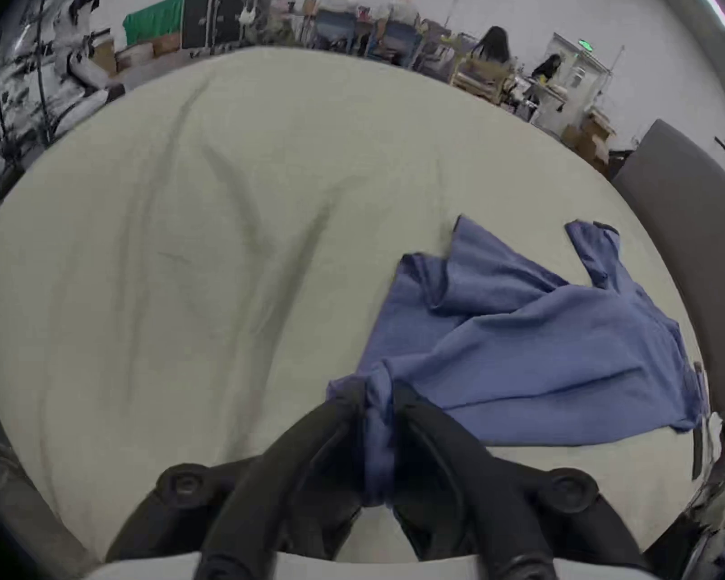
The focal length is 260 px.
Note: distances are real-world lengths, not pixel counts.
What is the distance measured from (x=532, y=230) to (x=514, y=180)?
14.2cm

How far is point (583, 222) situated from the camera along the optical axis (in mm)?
382

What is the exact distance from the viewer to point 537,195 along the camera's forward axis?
383mm

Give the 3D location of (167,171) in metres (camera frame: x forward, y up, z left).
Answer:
(0.245, 0.147, 0.254)

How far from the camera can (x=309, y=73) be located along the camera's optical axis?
1.727 ft

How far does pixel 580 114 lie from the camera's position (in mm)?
3394

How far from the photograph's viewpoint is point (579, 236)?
0.342m

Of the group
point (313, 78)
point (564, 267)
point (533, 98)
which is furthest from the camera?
point (533, 98)

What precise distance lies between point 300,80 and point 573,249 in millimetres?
687

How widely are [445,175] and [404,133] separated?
0.125m

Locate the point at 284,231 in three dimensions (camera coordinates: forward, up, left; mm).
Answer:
(229, 54, 73)

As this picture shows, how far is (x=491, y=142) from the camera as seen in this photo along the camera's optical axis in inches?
18.79

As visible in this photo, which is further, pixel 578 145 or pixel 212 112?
pixel 578 145

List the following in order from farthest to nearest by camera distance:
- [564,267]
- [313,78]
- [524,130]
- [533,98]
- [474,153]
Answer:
[533,98]
[524,130]
[313,78]
[474,153]
[564,267]

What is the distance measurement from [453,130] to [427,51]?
15.926 ft

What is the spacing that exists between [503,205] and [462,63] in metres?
2.749

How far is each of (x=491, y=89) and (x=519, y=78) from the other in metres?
0.892

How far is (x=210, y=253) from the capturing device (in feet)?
0.695

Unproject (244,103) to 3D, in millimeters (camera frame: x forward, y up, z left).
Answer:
(358, 338, 225)

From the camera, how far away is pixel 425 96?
1.917ft

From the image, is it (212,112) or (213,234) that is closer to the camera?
(213,234)

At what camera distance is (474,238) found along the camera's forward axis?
208mm
